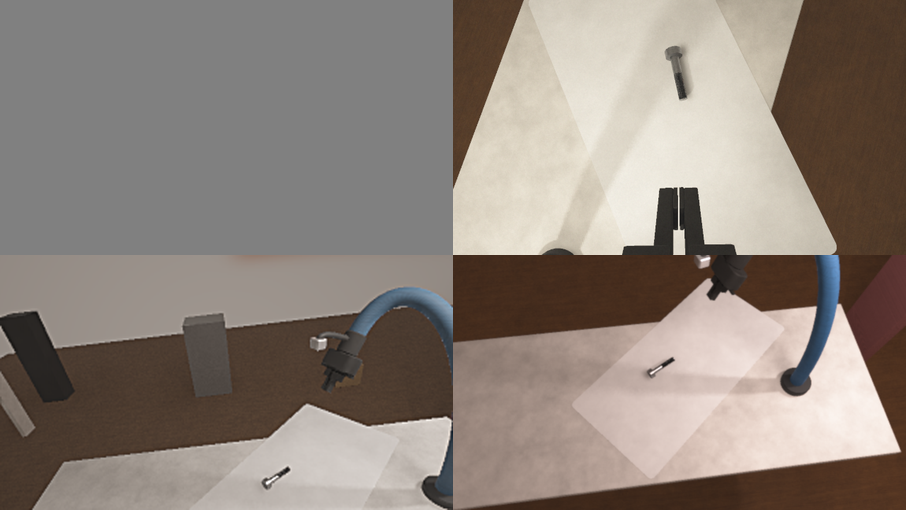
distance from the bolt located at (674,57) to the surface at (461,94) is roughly one hundred eighty-one centimetres
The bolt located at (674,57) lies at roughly thirty-six centimetres from the camera.
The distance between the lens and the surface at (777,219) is thirty-five centimetres.
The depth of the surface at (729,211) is thirty-six centimetres.
